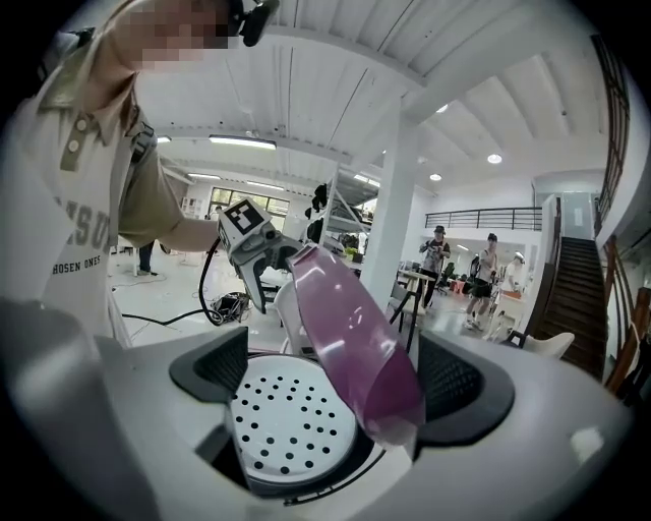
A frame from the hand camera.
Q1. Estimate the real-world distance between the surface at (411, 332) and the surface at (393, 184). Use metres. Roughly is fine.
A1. 1.35 metres

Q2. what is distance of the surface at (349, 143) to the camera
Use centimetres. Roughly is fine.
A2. 217 centimetres

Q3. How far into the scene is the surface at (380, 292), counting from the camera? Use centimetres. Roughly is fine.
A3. 127 centimetres

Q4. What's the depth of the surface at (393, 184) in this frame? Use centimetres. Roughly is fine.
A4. 116 centimetres

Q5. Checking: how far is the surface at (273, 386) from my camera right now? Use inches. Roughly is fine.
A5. 9 inches

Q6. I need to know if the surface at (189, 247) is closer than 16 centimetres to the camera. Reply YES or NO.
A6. NO

